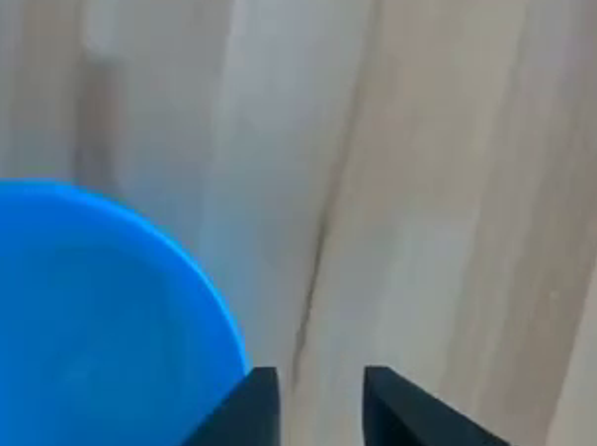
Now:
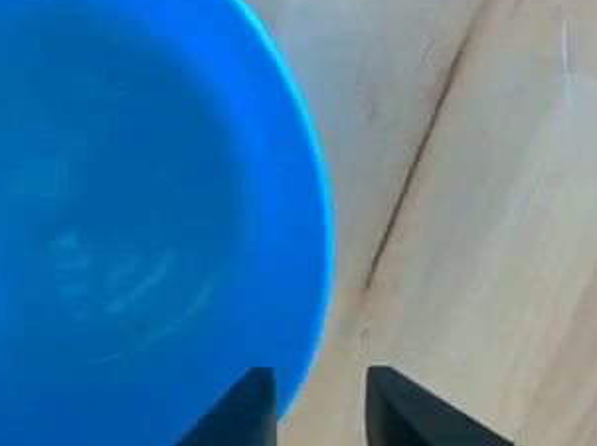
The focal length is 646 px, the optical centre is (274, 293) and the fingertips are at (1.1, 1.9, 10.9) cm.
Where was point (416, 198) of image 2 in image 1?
[316, 316]
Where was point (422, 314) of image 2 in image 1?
[337, 390]
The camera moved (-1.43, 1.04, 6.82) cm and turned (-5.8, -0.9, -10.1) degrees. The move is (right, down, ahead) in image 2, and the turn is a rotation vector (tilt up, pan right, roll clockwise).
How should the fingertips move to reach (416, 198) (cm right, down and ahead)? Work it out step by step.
Same point in image 1: (316, 316)
Lens distortion: small
With the camera's turn undone = (316, 316) rotated by (5.8, 0.9, 10.1) degrees = (327, 259)
Parallax in x = 327 − 416 = -89 px
Pixels from centre = 327 − 274 = 53 px
Depth = (focal length × move right − pixels from centre × move ahead) ÷ parallax = (646 × (-1.43) − 53 × 6.82) ÷ (-89) = (-923.78 − 361.46) ÷ (-89) = -1285.24 ÷ (-89) = 14.4 cm
Right of the camera = (x − centre x) × depth ÷ focal length = (416 − 274) × 14.4 ÷ 646 = 3.2 cm
Down from the camera = (y − centre y) × depth ÷ focal length = (198 − 293) × 14.4 ÷ 646 = -2.1 cm
Offset = (right, down, depth) − fingertips = (3.2, -2.1, 14.4) − (1.1, 1.9, 10.9) = (2.1, -4.0, 3.5) cm
Between the fingers? no
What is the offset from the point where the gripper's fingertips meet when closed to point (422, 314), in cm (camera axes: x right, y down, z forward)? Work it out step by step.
Same point in image 1: (337, 390)
Lens distortion: small
With the camera's turn undone = (337, 390) rotated by (5.8, 0.9, 10.1) degrees = (334, 335)
Parallax in x = 334 − 422 = -88 px
Pixels from centre = 334 − 274 = 60 px
Depth = (focal length × move right − pixels from centre × move ahead) ÷ parallax = (646 × (-1.43) − 60 × 6.82) ÷ (-88) = (-923.78 − 409.2) ÷ (-88) = -1332.98 ÷ (-88) = 15.1 cm
Right of the camera = (x − centre x) × depth ÷ focal length = (422 − 274) × 15.1 ÷ 646 = 3.5 cm
Down from the camera = (y − centre y) × depth ÷ focal length = (314 − 293) × 15.1 ÷ 646 = 0.5 cm
Offset = (right, down, depth) − fingertips = (3.5, 0.5, 15.1) − (1.1, 1.9, 10.9) = (2.4, -1.4, 4.2) cm
Between the fingers? no
